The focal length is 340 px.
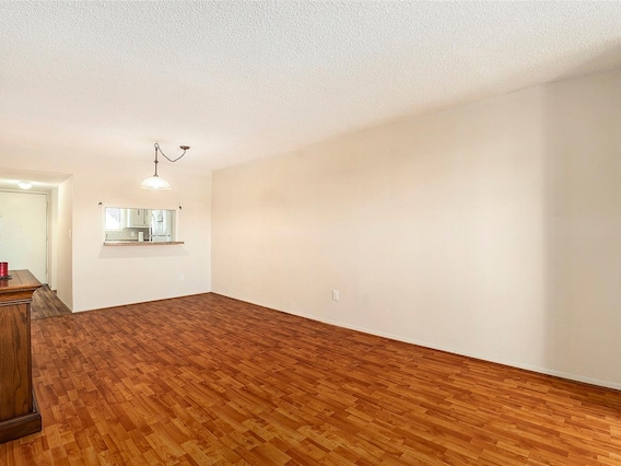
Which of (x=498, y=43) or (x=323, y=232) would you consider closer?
(x=498, y=43)

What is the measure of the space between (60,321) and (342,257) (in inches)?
159

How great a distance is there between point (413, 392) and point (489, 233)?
1611 millimetres

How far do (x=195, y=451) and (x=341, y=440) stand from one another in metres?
0.83

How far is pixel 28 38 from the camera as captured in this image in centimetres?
214

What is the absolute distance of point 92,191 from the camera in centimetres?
540

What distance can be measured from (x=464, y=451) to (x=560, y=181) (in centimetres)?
225

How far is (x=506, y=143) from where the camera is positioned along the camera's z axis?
308 cm

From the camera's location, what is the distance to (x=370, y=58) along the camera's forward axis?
7.90 ft

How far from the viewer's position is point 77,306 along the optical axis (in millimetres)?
5216

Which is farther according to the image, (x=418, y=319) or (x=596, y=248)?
(x=418, y=319)

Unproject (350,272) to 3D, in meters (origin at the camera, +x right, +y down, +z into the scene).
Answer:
(0.51, 0.51, 4.35)

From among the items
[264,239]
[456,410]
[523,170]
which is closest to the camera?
[456,410]

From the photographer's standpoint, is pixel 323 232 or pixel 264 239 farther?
pixel 264 239

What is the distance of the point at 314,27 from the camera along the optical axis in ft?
6.69

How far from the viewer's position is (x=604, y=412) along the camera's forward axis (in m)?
2.26

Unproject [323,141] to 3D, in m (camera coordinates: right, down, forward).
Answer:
(0.17, -1.25, 4.64)

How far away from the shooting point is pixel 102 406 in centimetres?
238

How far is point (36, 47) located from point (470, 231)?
3719 millimetres

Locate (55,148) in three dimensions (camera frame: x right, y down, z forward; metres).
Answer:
(-3.67, -1.22, 4.89)

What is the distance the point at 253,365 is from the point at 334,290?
1.72 meters

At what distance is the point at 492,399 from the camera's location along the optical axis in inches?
96.8

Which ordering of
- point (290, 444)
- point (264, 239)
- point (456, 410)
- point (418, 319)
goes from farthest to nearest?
point (264, 239) → point (418, 319) → point (456, 410) → point (290, 444)
